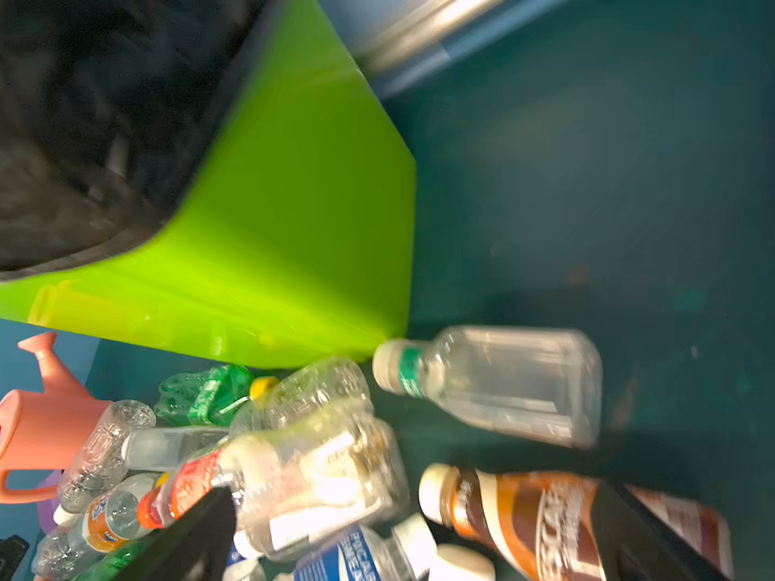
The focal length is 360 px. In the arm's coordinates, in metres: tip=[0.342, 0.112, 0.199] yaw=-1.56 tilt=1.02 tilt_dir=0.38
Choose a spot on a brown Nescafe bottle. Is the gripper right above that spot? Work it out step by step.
Brown Nescafe bottle: at (523, 514)
Going straight down, the gripper lands at: (524, 490)
Offset right in the picture ≈ -0.002 m
Offset up in the picture ≈ -0.011 m
Picture right, in the arm's axes = (cos(yaw), sin(yaw)) = (cos(-1.56), sin(-1.56)) = (0.011, -1.000)
Picture up, in the arm's axes = (-sin(yaw), cos(yaw)) = (1.000, 0.011)
Move = offset right × picture right + offset up × picture up = -0.002 × (0.011, -1.000) + (-0.011) × (1.000, 0.011) = (-0.011, 0.002) m
Goal = tip + move = (0.342, 0.112) + (-0.011, 0.002) = (0.331, 0.114) m
Length of the move = √((-0.011)² + 0.002²) = 0.011 m
Lined up (within 0.02 m)? 0.011 < 0.02, so yes
